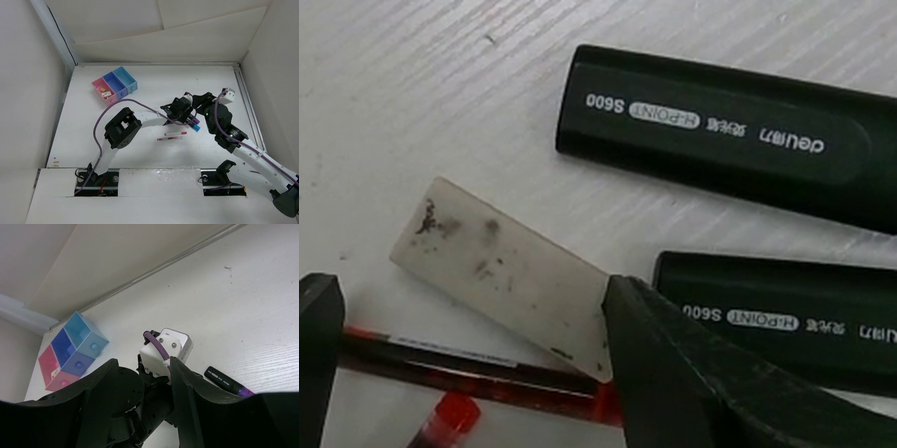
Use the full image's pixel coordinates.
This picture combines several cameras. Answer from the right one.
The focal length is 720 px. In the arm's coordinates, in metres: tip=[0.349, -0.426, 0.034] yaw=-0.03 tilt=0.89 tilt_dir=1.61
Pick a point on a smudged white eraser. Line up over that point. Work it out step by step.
Smudged white eraser: pixel (505, 273)
Going straight down, the gripper lands at: (474, 287)
Error right in the picture ≈ 0.007 m
Error up in the picture ≈ 0.003 m
Picture right, in the arm's axes = (cos(yaw), sin(yaw)) = (cos(-0.03), sin(-0.03)) = (1.000, -0.030)
Picture up, in the arm's axes = (-sin(yaw), cos(yaw)) = (0.030, 1.000)
Move = error right × picture right + error up × picture up = 0.007 × (1.000, -0.030) + 0.003 × (0.030, 1.000) = (0.007, 0.003) m
New position = tip + move = (0.349, -0.426) + (0.007, 0.003) = (0.356, -0.423) m
Length of the move = √(0.007² + 0.003²) = 0.008 m
Lined up already (within 0.02 m)? 0.008 < 0.02, so yes
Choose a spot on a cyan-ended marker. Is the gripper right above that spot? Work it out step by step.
Cyan-ended marker: pixel (846, 329)
Going straight down, the gripper lands at: (474, 287)
Error right in the picture ≈ 0.076 m
Error up in the picture ≈ -0.008 m
Picture right, in the arm's axes = (cos(yaw), sin(yaw)) = (cos(-0.03), sin(-0.03)) = (1.000, -0.030)
Picture up, in the arm's axes = (-sin(yaw), cos(yaw)) = (0.030, 1.000)
Move = error right × picture right + error up × picture up = 0.076 × (1.000, -0.030) + (-0.008) × (0.030, 1.000) = (0.076, -0.010) m
New position = tip + move = (0.349, -0.426) + (0.076, -0.010) = (0.425, -0.436) m
Length of the move = √(0.076² + (-0.010)²) = 0.077 m
Lined up (within 0.02 m)? 0.077 ≥ 0.02, so no
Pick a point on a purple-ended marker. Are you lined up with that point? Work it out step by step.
Purple-ended marker: pixel (772, 137)
Going straight down, the gripper lands at: (474, 287)
Error right in the picture ≈ 0.061 m
Error up in the picture ≈ 0.031 m
Picture right, in the arm's axes = (cos(yaw), sin(yaw)) = (cos(-0.03), sin(-0.03)) = (1.000, -0.030)
Picture up, in the arm's axes = (-sin(yaw), cos(yaw)) = (0.030, 1.000)
Move = error right × picture right + error up × picture up = 0.061 × (1.000, -0.030) + 0.031 × (0.030, 1.000) = (0.062, 0.029) m
New position = tip + move = (0.349, -0.426) + (0.062, 0.029) = (0.411, -0.397) m
Length of the move = √(0.062² + 0.029²) = 0.068 m
Lined up (within 0.02 m)? 0.068 ≥ 0.02, so no
